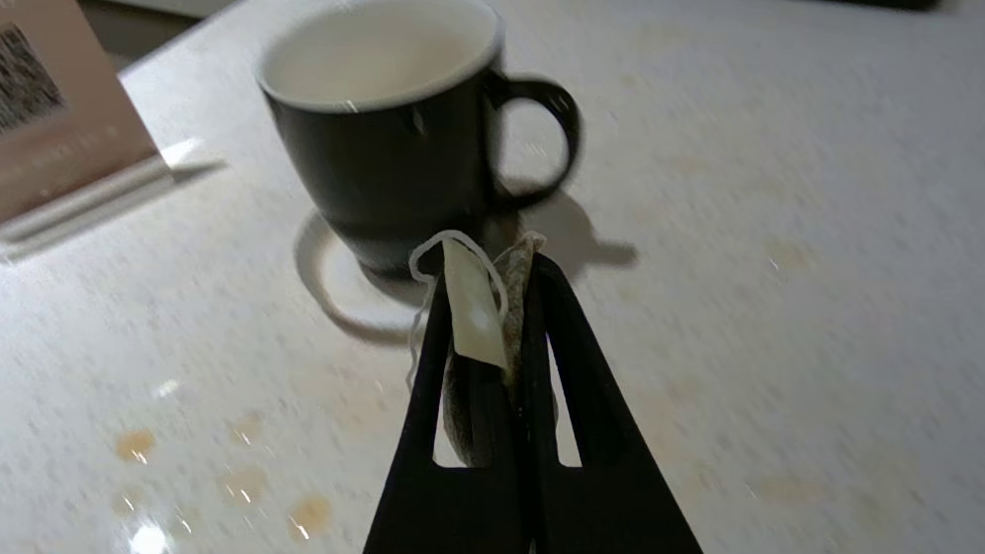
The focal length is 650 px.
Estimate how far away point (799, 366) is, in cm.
22.9
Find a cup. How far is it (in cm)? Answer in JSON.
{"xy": [395, 126], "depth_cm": 21.2}
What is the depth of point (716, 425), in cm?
21.8
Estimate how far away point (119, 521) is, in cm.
22.5
